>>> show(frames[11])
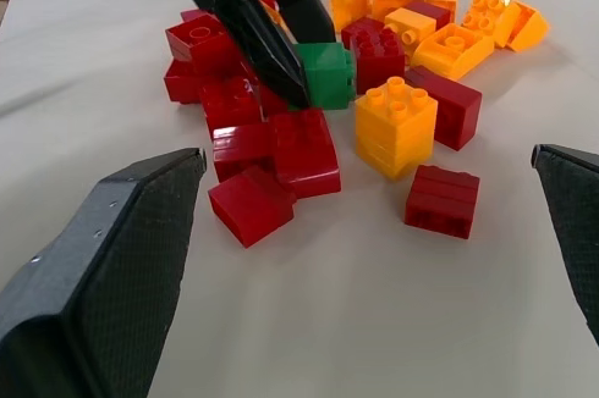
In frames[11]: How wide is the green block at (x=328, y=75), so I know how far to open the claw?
I'd put it at 0.03 m.
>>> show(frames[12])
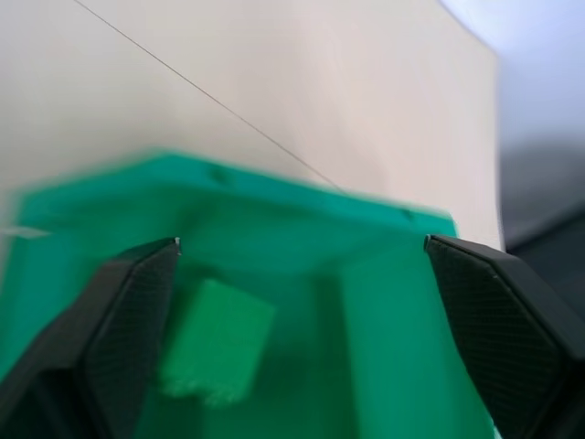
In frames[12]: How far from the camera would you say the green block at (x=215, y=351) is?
I'd say 0.16 m.
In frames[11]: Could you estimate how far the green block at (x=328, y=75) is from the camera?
It's roughly 0.28 m from the lens.
